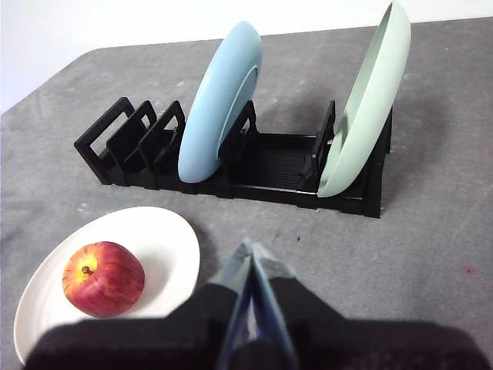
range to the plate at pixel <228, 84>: 33.0cm
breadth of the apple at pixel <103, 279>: 7.6cm
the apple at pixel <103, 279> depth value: 31.7cm
